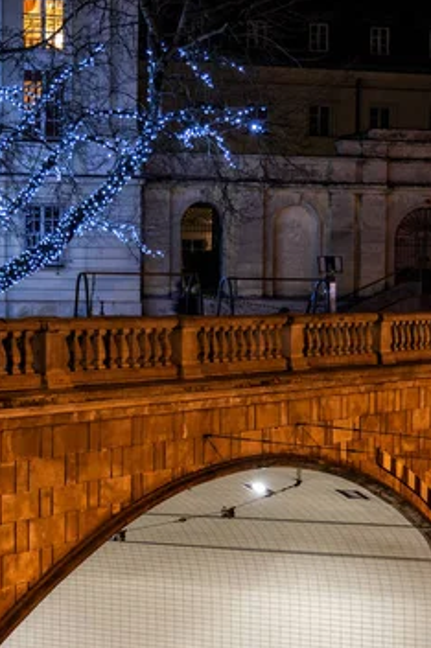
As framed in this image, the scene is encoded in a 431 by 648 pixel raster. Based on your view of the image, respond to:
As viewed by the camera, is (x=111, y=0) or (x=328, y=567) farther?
(x=111, y=0)

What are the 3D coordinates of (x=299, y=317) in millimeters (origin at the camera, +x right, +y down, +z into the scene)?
(1087, -83, 20197)

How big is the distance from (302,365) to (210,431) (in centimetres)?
245

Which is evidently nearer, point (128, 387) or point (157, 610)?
point (128, 387)

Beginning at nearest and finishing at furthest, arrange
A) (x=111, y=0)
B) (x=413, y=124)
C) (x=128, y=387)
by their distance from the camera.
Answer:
(x=128, y=387) < (x=111, y=0) < (x=413, y=124)

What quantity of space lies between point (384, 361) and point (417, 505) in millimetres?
2430

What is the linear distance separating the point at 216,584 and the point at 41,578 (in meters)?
10.9

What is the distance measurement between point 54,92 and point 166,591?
934 cm

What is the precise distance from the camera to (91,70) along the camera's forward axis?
40125mm

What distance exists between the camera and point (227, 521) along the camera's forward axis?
994 inches

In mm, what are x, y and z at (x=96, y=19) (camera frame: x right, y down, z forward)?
(-3087, -7905, 40760)

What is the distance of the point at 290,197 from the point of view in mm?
47649

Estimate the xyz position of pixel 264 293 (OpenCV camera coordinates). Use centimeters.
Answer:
(147, -91, 4687)

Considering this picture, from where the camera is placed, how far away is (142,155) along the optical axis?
28.6m

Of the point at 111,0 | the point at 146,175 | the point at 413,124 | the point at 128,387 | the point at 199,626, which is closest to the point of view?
the point at 128,387

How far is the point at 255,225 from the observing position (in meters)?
46.8

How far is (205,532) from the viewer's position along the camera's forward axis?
1011 inches

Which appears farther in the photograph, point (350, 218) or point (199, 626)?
point (350, 218)

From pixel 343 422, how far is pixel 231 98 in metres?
26.2

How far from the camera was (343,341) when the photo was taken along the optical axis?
21.4 metres

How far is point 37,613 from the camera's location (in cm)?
2756

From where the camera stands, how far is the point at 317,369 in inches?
811

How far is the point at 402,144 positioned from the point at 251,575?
82.8ft
